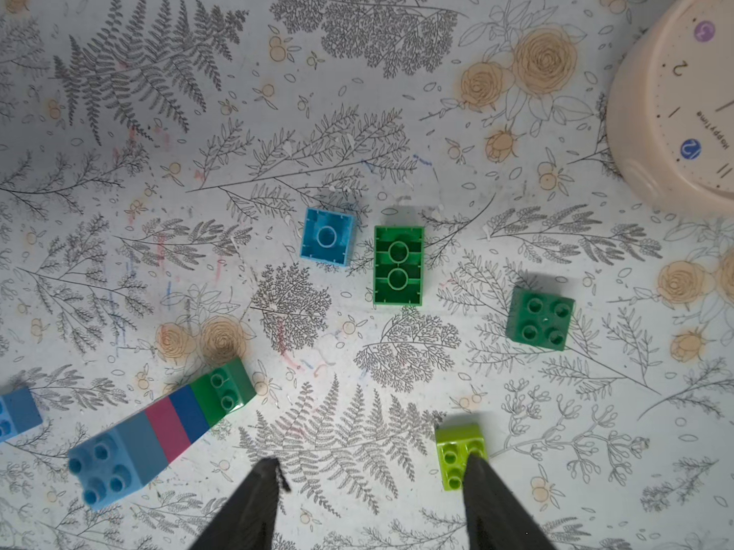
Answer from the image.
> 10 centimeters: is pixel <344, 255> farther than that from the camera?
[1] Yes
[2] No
1
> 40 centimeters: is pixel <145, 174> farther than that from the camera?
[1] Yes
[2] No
2
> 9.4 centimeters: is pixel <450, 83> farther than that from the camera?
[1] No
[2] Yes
2
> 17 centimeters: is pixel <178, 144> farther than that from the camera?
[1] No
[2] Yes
2
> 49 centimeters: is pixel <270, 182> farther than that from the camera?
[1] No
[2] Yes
1
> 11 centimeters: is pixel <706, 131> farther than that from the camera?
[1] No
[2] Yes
2
